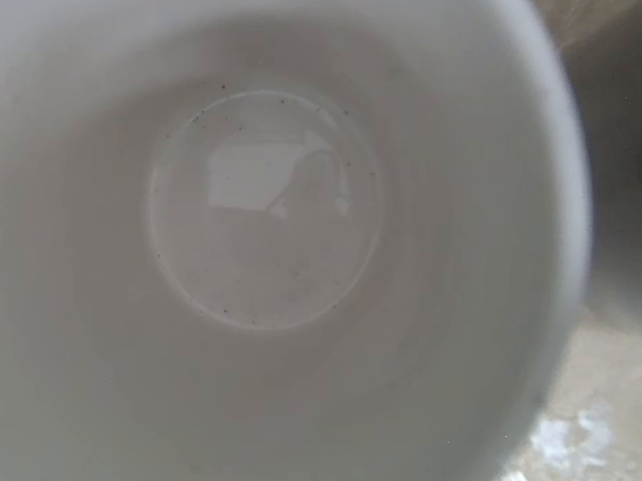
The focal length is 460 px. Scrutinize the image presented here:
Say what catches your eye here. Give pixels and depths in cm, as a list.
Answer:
- mug [233, 229]: 12.8 cm

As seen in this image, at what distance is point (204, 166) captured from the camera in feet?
0.414

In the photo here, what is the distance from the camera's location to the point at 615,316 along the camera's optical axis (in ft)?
0.455

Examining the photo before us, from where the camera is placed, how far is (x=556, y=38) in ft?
0.444

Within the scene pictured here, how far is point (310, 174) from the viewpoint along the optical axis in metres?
0.127

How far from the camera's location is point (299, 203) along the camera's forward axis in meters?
0.128

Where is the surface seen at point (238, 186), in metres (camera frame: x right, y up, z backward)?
(-0.024, 0.014, -0.127)

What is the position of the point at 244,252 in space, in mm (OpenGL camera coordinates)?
(-22, -3, -129)

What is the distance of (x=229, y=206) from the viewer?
128 millimetres

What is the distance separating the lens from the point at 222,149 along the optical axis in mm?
126

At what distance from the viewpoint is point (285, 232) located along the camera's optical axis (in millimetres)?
129
